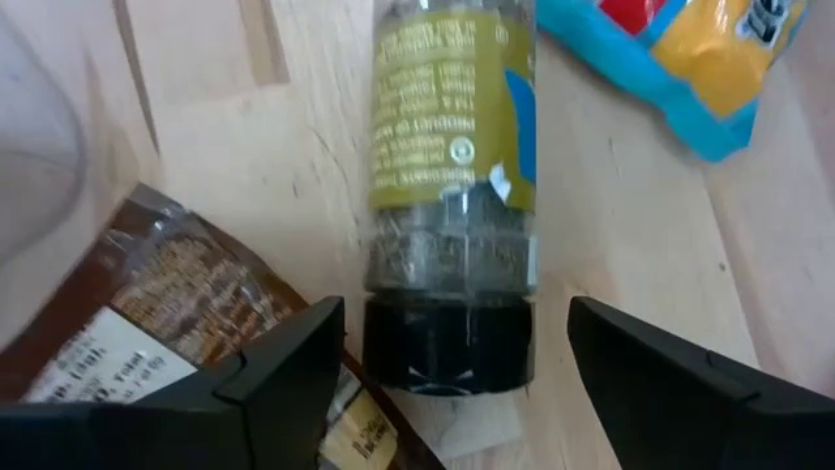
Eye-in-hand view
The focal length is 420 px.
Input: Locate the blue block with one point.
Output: The camera can't see the blue block from here.
Input: distance camera the brown foil packet near <158, 307>
Output: Approximately 11 centimeters.
